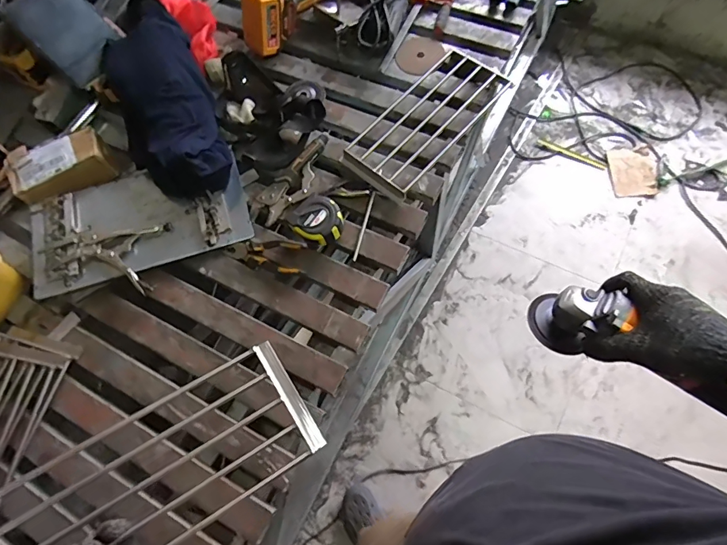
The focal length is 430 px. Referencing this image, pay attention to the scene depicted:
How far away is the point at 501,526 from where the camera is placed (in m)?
0.353

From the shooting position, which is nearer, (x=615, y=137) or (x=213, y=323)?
(x=213, y=323)

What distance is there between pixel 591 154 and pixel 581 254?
439 millimetres

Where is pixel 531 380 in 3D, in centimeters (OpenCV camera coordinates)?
(57.9, 37.5, 148.7)

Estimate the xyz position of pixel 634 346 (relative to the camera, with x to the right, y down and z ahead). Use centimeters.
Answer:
(29.7, 8.1, 47.2)

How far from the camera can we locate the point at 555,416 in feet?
4.445

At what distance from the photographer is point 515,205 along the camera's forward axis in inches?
65.92

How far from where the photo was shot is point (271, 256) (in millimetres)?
760

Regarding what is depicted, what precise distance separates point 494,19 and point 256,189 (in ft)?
2.007

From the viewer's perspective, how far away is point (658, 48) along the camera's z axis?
1.849m

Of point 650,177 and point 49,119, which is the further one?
point 650,177

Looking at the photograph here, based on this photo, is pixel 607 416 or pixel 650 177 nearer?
pixel 607 416

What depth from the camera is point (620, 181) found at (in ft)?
5.384

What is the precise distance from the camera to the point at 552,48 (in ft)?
6.137

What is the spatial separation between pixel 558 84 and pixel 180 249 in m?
1.756

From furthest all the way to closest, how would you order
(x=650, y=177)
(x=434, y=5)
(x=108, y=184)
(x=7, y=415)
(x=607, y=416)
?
(x=650, y=177) → (x=607, y=416) → (x=434, y=5) → (x=108, y=184) → (x=7, y=415)

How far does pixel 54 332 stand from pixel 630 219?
1.756m

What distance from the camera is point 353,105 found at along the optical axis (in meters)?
0.870

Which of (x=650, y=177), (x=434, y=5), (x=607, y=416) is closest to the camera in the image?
(x=434, y=5)

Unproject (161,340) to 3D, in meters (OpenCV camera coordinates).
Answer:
(-0.338, 0.113, 0.720)

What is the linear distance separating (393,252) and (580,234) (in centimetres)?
113.9

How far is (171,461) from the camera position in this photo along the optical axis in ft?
2.166

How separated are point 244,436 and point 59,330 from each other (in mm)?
386
